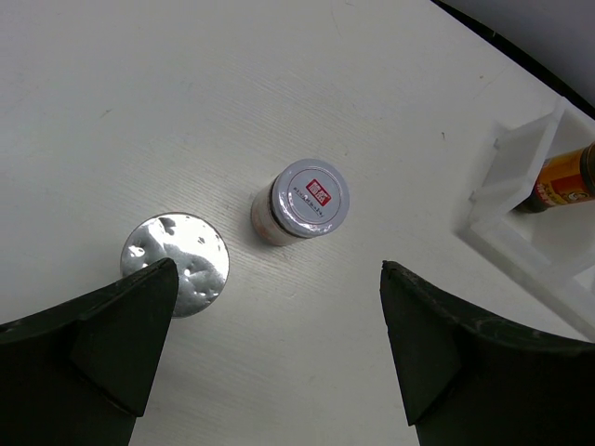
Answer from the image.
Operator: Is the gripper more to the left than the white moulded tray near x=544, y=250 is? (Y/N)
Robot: Y
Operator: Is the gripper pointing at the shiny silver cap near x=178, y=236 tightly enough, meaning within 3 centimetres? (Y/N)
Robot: N
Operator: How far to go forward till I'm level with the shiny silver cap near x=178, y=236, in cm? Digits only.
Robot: 3.9
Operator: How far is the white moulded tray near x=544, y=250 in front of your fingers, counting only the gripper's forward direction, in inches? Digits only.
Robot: 7.0
